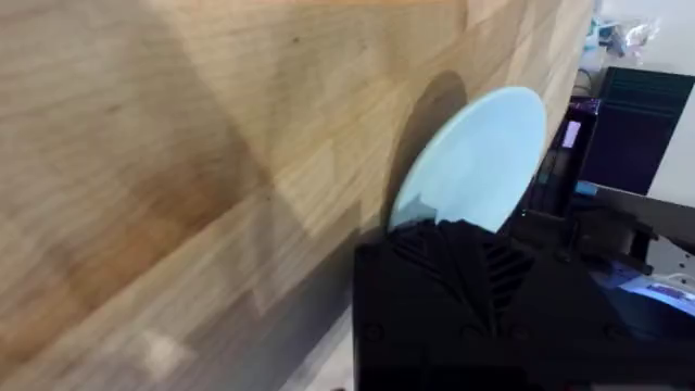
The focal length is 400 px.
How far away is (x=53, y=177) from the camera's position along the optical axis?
0.064 m

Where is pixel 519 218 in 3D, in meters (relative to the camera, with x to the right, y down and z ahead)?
(0.232, 0.026, 0.523)

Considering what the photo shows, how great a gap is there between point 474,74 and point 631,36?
232.6 cm

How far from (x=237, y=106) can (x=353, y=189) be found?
68 millimetres

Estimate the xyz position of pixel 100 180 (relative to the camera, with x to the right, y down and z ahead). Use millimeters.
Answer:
(-43, -3, 70)

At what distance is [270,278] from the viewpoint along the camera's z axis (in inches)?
4.79

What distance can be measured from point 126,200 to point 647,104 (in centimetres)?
254.5

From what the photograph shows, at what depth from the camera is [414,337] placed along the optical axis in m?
0.124

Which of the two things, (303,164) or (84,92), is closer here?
(84,92)

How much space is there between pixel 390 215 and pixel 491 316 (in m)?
0.060

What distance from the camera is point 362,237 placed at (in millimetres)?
166

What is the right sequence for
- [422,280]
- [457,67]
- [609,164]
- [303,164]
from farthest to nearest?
[609,164] → [457,67] → [422,280] → [303,164]

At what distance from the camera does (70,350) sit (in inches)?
2.91

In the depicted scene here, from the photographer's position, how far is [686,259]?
45.5 centimetres

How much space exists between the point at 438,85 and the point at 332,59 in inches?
3.61

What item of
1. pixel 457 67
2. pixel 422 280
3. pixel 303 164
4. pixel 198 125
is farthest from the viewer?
pixel 457 67

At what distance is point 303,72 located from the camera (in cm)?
10.8

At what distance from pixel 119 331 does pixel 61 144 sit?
4.1 centimetres

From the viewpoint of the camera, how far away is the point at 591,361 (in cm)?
10.4

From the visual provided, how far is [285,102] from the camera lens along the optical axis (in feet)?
0.344

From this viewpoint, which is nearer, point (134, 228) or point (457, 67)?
point (134, 228)

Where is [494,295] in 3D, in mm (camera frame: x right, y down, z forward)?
(54, 35, 143)

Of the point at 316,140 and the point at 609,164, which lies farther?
the point at 609,164
